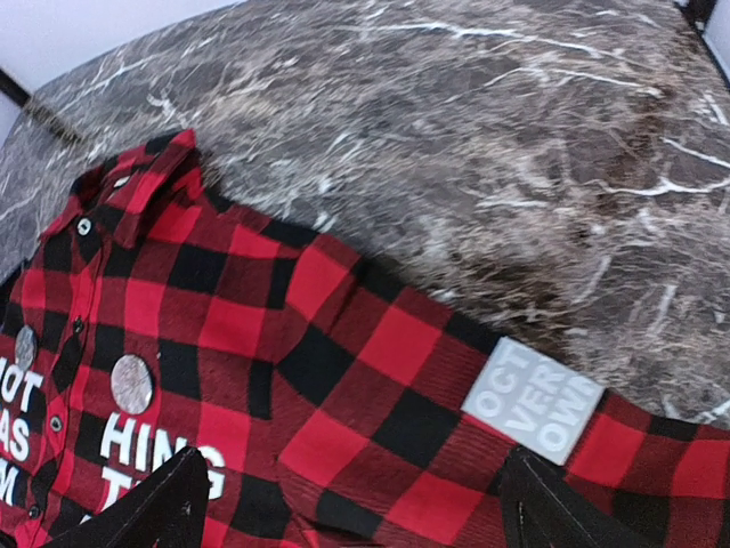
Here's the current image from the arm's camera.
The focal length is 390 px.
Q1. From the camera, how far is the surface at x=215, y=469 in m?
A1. The estimated depth of the surface at x=215, y=469 from the camera is 0.216 m.

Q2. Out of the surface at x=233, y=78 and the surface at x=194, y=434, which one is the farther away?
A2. For the surface at x=233, y=78 versus the surface at x=194, y=434, the deeper object is the surface at x=233, y=78.

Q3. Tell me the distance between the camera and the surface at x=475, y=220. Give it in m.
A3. The surface at x=475, y=220 is at a depth of 0.247 m.

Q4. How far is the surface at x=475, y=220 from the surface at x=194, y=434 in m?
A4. In the real scene, the surface at x=475, y=220 and the surface at x=194, y=434 are separated by 0.232 m, point to point.

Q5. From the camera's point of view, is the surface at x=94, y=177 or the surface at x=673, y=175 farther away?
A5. Out of the surface at x=673, y=175 and the surface at x=94, y=177, the one further from the camera is the surface at x=94, y=177.

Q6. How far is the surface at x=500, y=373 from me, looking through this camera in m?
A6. Relative to the camera, the surface at x=500, y=373 sits at a depth of 0.210 m.

